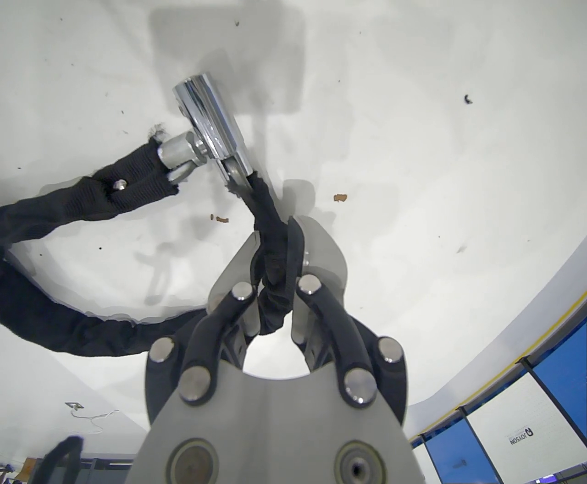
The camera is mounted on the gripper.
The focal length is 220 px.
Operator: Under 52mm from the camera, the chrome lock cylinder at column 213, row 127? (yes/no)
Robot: No.
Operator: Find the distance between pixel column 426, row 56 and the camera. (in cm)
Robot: Approximately 10.4cm.
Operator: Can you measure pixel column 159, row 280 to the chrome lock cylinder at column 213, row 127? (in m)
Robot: I get 0.128m.
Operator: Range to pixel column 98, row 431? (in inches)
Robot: About 82.1in from the camera.
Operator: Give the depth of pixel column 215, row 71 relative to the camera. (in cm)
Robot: Maybe 10.0cm.
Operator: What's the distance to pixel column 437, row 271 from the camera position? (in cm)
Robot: Depth: 20.6cm.
